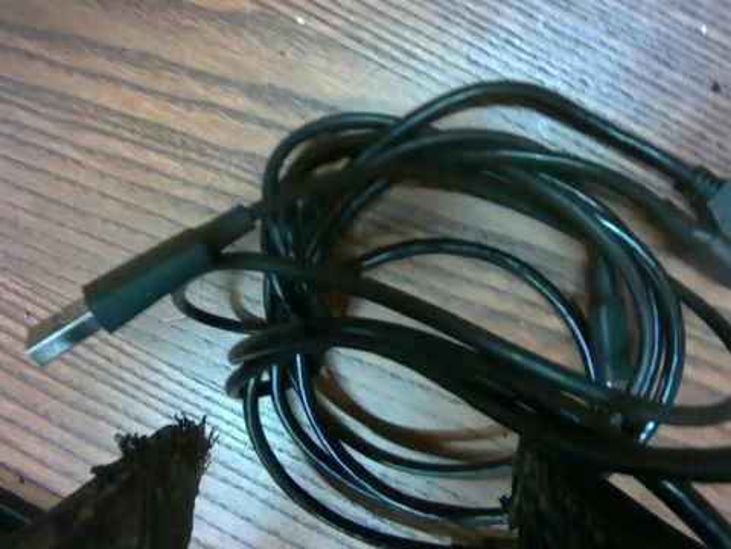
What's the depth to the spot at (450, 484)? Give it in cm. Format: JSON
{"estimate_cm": 17.0}
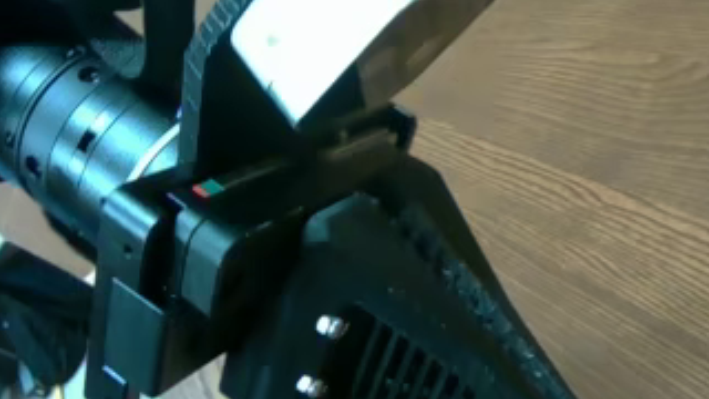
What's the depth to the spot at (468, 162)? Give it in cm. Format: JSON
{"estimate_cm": 67.0}
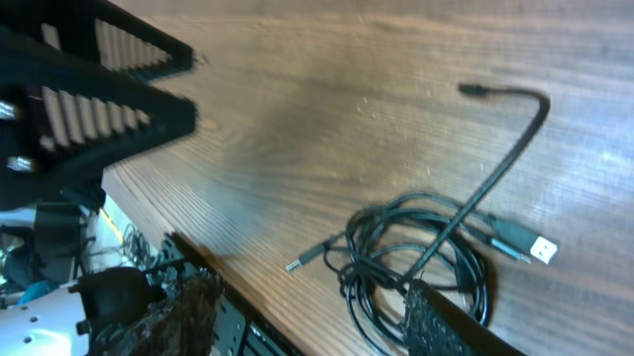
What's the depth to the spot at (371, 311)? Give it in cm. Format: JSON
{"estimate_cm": 29.5}
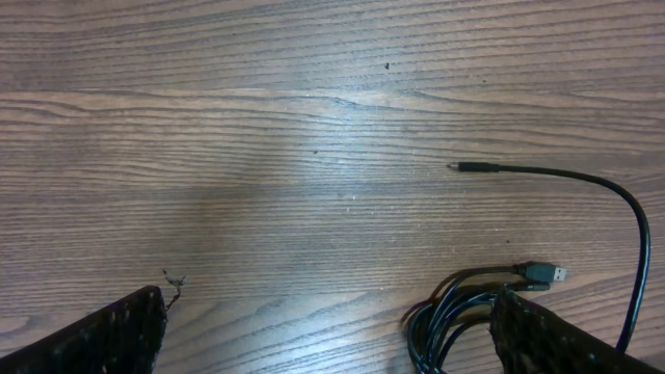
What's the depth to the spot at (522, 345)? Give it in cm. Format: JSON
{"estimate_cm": 8.2}
